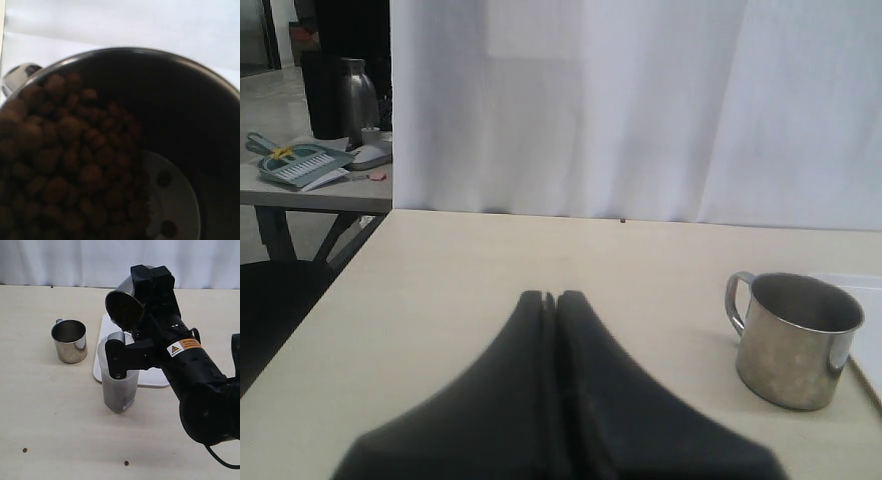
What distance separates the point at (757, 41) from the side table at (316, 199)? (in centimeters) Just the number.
67.9
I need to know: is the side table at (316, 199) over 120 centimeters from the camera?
nope
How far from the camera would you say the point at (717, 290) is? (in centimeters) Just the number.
54.8
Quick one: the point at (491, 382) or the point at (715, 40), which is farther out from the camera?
point at (715, 40)
